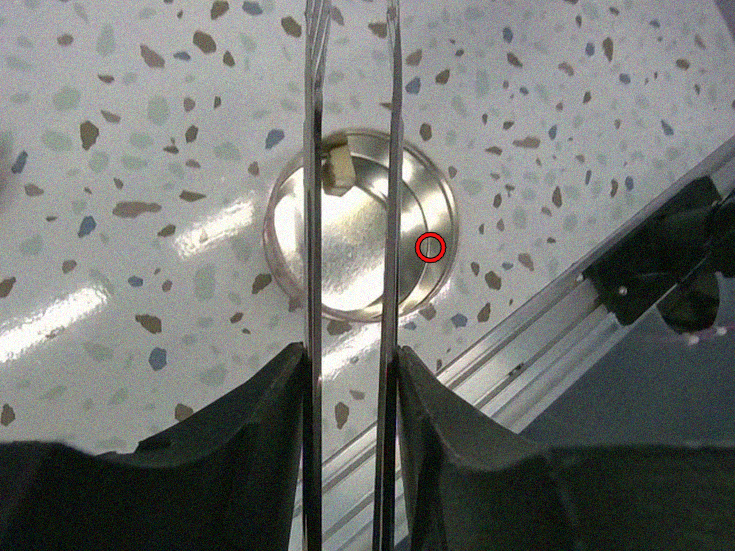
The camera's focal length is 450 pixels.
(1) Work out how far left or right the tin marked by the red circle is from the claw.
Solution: right 53 mm
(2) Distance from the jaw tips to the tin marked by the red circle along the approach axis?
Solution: 175 mm
